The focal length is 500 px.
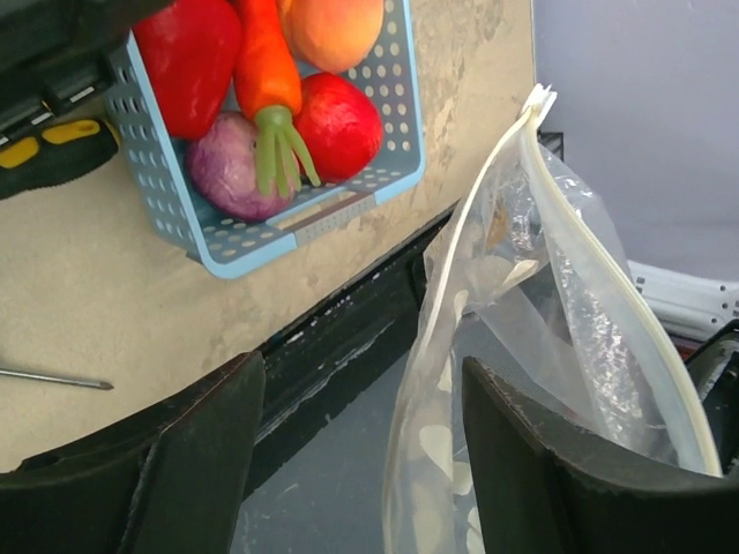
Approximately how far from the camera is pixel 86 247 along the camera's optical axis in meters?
0.318

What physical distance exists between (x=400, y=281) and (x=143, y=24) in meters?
0.357

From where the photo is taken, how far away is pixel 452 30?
0.532 metres

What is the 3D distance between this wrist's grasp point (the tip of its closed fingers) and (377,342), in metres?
0.393

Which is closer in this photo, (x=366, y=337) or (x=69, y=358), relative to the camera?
(x=69, y=358)

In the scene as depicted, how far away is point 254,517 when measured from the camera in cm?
46.5

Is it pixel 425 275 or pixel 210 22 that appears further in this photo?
pixel 425 275

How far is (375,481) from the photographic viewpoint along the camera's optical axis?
0.596m

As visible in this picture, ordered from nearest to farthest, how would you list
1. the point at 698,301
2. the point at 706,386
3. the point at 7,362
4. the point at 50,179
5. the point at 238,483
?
the point at 238,483, the point at 706,386, the point at 50,179, the point at 7,362, the point at 698,301

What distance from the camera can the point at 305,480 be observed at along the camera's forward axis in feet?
1.655

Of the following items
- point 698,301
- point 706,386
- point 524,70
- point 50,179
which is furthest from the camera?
point 524,70

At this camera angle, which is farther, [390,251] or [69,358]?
[390,251]

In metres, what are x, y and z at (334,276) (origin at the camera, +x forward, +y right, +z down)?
(0.483, -0.033, -0.001)

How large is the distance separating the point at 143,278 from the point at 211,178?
9.3 centimetres

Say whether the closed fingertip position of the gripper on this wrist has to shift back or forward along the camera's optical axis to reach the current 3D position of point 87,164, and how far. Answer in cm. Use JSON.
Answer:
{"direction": "forward", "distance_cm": 13.8}

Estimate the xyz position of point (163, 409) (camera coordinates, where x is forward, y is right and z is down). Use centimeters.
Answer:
(9.8, -4.0, 2.6)

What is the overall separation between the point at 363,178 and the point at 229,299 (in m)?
0.146

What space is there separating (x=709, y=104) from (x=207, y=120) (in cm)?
63.4

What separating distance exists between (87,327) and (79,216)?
0.073 metres

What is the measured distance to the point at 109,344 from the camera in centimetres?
34.1

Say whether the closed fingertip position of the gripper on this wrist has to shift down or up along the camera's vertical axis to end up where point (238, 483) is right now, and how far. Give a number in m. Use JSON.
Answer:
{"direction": "down", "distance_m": 0.024}

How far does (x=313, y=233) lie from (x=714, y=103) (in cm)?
58.2

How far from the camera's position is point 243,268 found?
1.002 ft

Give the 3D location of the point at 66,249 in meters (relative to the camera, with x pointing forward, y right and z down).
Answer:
(0.310, -0.186, -0.017)

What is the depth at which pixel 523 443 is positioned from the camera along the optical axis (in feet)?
0.263

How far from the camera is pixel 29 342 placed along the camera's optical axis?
0.306m

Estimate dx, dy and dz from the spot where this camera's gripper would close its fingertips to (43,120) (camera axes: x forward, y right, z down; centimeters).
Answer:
(4.9, -12.5, -8.6)
